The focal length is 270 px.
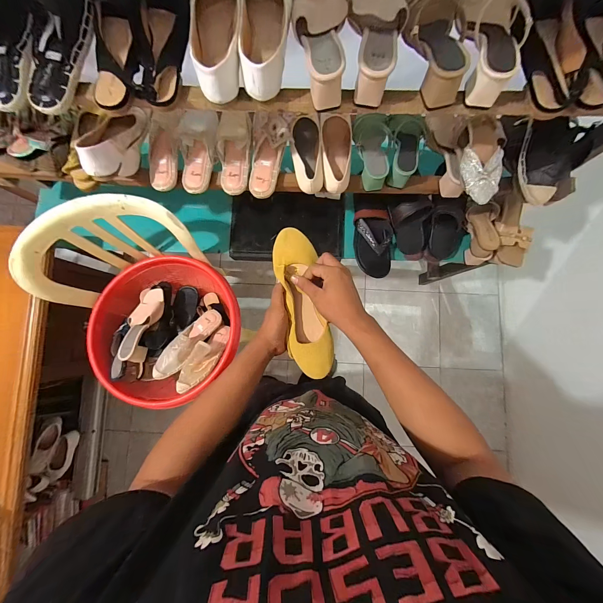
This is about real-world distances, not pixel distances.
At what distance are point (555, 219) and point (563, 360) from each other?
23.16 inches

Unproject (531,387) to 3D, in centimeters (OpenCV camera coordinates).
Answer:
(109.6, 40.8, 128.5)

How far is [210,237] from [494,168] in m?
0.756

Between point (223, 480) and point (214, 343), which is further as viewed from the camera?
point (214, 343)

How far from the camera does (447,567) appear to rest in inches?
7.22

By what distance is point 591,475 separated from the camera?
1.148 meters

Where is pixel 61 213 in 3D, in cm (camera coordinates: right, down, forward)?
(-54.5, -20.0, 61.2)

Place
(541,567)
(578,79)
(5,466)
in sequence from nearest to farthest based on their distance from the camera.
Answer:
(541,567)
(578,79)
(5,466)

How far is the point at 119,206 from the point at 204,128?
0.275 m

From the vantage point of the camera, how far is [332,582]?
181 millimetres

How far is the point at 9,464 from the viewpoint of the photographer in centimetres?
67.4

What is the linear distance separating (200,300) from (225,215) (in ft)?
1.034

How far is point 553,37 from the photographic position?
17.27 inches

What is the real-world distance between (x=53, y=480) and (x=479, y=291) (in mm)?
2274

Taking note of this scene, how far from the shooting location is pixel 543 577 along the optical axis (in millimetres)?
193

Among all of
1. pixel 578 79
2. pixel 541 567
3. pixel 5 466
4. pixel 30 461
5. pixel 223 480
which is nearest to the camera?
pixel 541 567

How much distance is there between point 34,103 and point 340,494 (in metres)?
0.707

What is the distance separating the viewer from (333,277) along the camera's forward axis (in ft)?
1.416

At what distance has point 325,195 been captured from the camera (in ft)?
2.814

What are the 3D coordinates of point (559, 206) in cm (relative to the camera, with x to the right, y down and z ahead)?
(107.2, -39.6, 112.1)

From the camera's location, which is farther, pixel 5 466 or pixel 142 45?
pixel 5 466

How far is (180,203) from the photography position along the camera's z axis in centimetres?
82.5

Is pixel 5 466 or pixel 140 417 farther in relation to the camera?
pixel 140 417
